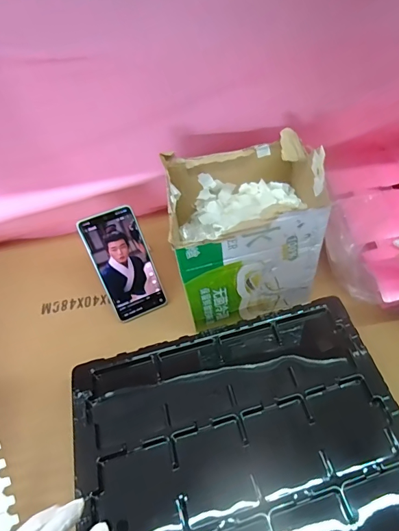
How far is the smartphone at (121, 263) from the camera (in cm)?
57.6
